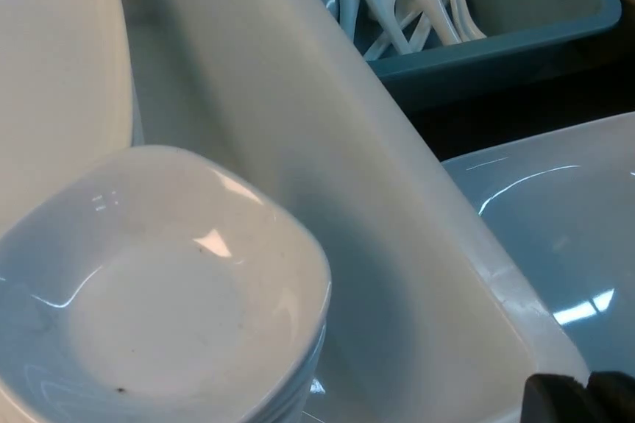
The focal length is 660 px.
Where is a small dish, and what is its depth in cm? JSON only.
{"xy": [143, 300], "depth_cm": 26.9}
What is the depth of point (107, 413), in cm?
23.6
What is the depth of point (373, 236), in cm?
31.1
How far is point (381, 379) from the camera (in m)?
0.35
